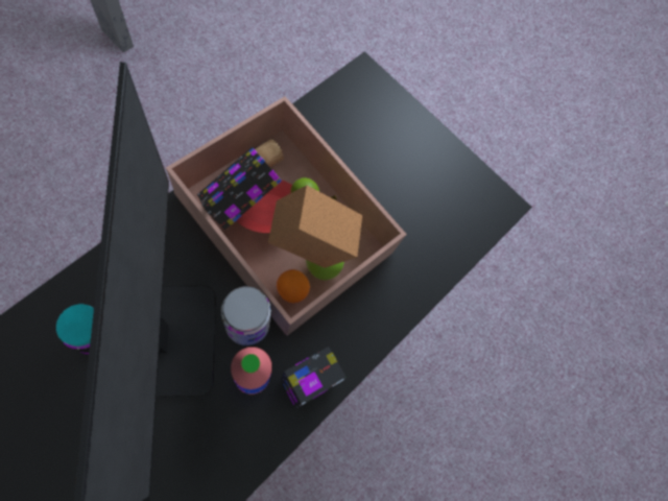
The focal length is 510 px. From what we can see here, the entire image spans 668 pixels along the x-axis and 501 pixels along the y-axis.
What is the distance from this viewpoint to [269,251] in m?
1.115

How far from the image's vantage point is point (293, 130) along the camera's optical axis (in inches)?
45.94

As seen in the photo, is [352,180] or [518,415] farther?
[518,415]

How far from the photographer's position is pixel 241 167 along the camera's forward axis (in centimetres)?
102.1

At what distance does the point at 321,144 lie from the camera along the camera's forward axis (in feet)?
3.579

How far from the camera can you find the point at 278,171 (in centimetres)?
118.1

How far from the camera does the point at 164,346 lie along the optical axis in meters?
0.980

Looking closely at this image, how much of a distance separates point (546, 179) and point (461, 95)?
551mm

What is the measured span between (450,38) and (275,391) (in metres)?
2.122

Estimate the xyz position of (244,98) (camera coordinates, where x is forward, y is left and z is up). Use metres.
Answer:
(2.252, 0.391, 0.666)

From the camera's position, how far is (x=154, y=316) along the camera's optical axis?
84.2 centimetres

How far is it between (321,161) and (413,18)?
1.739 meters

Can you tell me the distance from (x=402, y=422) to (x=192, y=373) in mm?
1103

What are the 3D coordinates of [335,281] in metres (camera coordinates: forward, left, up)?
(1.113, -0.003, -0.067)

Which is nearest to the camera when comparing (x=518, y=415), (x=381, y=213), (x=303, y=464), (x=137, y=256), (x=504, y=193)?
(x=137, y=256)

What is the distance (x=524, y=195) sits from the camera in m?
2.285

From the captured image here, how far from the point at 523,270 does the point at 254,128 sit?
1467mm

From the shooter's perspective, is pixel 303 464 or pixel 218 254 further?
pixel 303 464

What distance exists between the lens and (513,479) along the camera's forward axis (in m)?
1.876

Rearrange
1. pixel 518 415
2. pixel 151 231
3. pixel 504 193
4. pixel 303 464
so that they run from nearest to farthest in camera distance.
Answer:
pixel 151 231 → pixel 504 193 → pixel 303 464 → pixel 518 415

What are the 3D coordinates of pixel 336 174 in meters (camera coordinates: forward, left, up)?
(1.123, -0.006, 0.166)

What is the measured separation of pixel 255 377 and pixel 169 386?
0.232 meters
